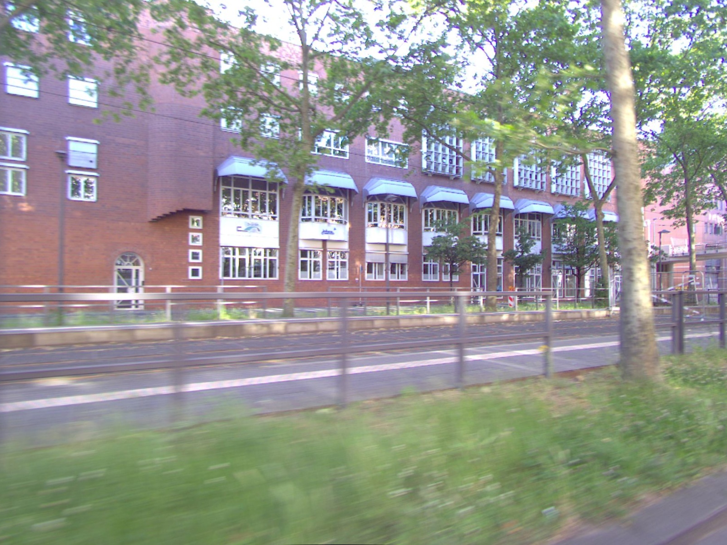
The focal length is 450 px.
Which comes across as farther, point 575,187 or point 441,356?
point 575,187

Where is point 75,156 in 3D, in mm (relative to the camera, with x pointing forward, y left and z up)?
(23822, 15797, 6101)

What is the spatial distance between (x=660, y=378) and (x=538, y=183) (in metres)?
42.6

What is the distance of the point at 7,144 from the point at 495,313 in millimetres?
25273

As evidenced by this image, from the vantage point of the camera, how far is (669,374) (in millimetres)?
6121

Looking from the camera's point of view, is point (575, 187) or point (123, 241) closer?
point (123, 241)

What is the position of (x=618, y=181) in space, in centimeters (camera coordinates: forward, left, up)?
(601, -330, 114)

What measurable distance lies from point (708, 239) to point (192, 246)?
176 ft

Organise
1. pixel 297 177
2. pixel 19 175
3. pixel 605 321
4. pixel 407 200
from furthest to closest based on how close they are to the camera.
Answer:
1. pixel 407 200
2. pixel 19 175
3. pixel 605 321
4. pixel 297 177

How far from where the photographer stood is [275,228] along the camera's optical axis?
3016 cm

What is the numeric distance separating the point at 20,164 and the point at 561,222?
39967 mm

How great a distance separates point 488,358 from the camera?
6505mm

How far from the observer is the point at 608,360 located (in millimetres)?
5958

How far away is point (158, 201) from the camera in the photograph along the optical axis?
25529mm

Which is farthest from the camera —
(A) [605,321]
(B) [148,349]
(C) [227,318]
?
(A) [605,321]

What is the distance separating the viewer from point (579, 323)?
16.0 m

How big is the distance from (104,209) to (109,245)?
77.5 inches

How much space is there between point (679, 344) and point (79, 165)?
27.4 m

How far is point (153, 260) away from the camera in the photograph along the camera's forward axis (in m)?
26.0

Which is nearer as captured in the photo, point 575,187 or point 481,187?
point 481,187

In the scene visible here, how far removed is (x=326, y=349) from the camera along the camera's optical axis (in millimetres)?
9234

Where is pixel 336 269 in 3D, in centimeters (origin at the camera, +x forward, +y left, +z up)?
(3284, 205, 20)

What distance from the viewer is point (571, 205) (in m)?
41.1
